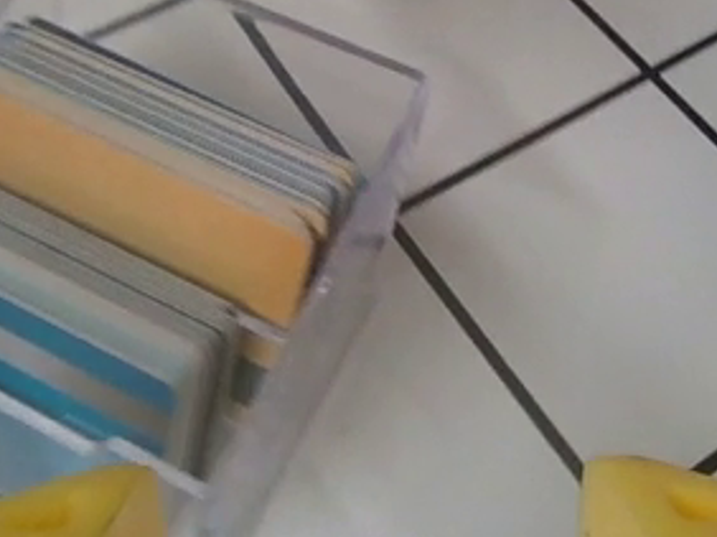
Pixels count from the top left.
[request] From where this photo was taken, how far away is the spot at (647,349)? Use inches. Tell me briefly.
[reply] Around 10.5 inches.
[request] From where this photo was taken, how far away is the spot at (705,321)? Use inches. Tell me briefly.
[reply] Around 10.6 inches.
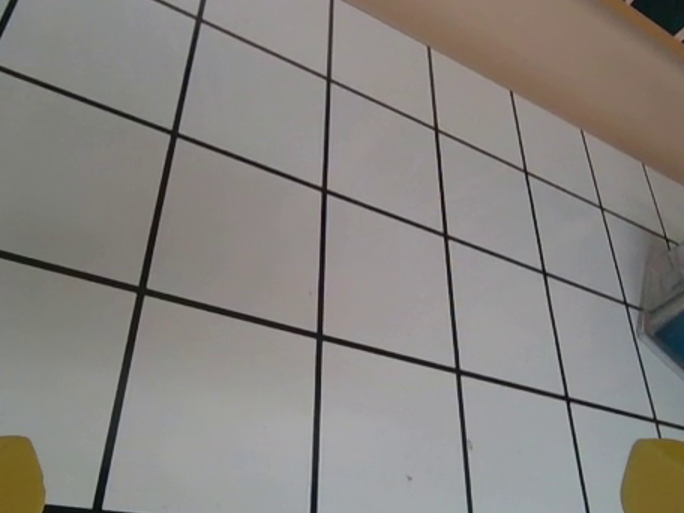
[request] From where this photo was taken, how far away is the spot at (471,105)? Use inches. Tell me briefly.
[reply] Around 20.4 inches.
[request] From where this photo was taken, how far away is the spot at (516,254)? Use inches. Tell me briefly.
[reply] Around 18.1 inches.
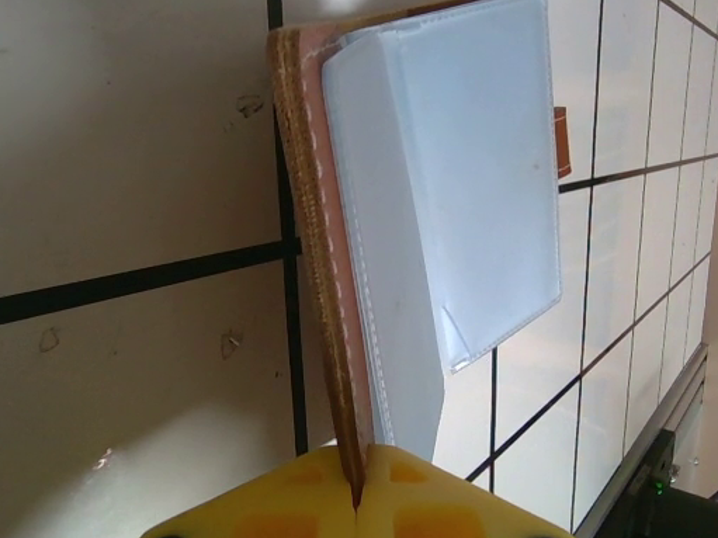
[request] From where this photo was taken, how far away is the spot at (246,200)? Use inches. Tell me briefly.
[reply] Around 4.4 inches.
[request] From where this photo was taken, how far away is the spot at (715,309)? Use inches. Tell me briefly.
[reply] Around 24.8 inches.
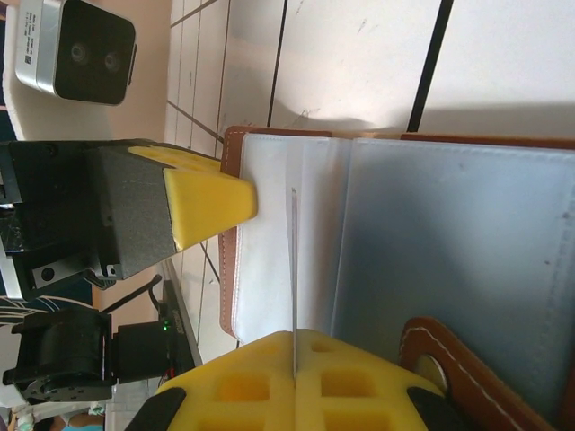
[request] From where this photo was taken, how far away is the spot at (354,198)? Use inches. Tell me briefly.
[reply] Around 4.1 inches.
[request] From where this photo was taken, how far away is the spot at (392,257)? Use inches. Tell me briefly.
[reply] Around 3.6 inches.
